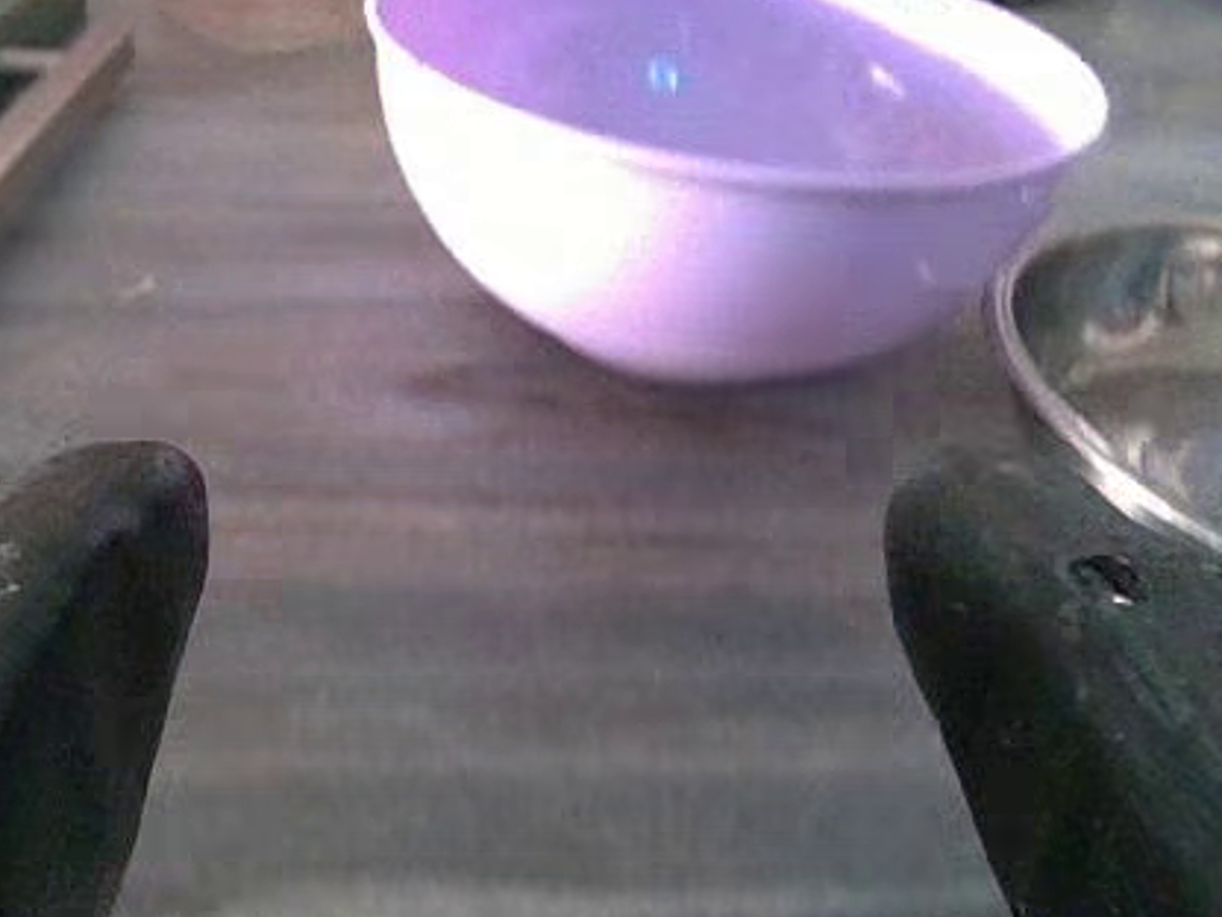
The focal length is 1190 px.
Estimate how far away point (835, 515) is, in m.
0.209
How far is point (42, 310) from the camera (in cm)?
24.2
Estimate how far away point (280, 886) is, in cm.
14.5
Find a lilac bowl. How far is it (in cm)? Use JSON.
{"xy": [785, 92], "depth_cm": 27.7}
